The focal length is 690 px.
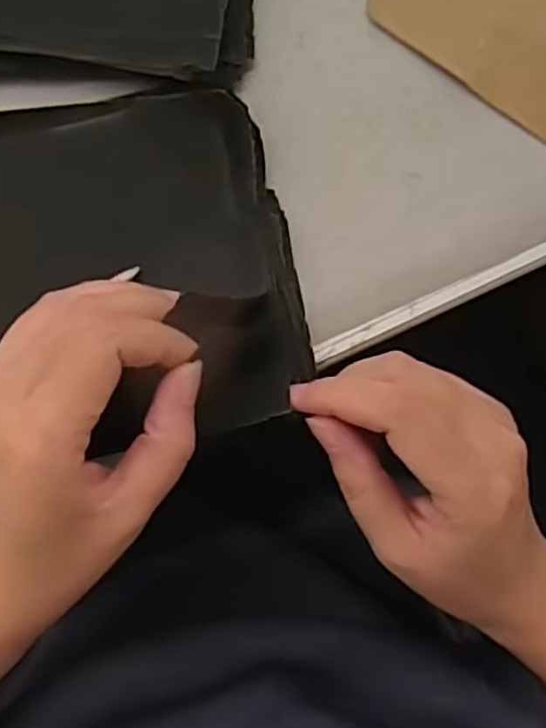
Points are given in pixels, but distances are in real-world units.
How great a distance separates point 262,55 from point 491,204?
115 mm

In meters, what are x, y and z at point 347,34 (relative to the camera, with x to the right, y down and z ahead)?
(0.031, -0.140, 0.293)

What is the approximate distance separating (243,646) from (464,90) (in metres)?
0.267

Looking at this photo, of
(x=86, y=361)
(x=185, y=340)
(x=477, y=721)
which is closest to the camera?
(x=86, y=361)

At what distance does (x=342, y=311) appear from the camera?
0.289 m

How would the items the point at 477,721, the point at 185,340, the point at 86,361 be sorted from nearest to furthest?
the point at 86,361 → the point at 185,340 → the point at 477,721

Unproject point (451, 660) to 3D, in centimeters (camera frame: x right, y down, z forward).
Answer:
(7.9, 13.1, 30.7)

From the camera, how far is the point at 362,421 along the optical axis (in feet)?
0.802

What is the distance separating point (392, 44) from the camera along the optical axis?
29.1 cm

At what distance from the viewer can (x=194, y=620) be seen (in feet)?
1.164

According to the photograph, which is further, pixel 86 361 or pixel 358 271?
pixel 358 271

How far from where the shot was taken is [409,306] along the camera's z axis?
0.290 m

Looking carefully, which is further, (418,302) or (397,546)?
(418,302)

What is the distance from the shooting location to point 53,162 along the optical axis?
0.280 m

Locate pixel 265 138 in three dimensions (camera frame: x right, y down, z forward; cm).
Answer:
(-0.3, -9.4, 28.6)

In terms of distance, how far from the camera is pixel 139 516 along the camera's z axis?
24.1 centimetres

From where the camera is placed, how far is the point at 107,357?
0.218 meters

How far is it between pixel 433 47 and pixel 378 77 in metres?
0.026

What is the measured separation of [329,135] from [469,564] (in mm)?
179

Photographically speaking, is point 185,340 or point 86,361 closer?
point 86,361

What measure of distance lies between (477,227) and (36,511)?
7.98 inches

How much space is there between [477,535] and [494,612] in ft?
0.182

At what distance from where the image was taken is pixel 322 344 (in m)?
0.290
